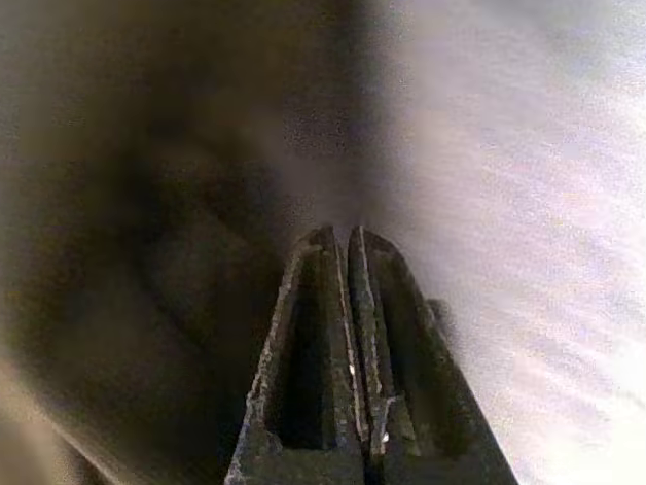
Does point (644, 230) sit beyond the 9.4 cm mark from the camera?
Yes
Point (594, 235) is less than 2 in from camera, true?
No
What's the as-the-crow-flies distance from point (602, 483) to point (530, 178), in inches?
Approximately 2.9 in
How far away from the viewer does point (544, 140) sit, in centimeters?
Approximately 12.3 cm
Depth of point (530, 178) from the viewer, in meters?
Approximately 0.127 m
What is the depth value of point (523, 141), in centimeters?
Approximately 12.5 cm
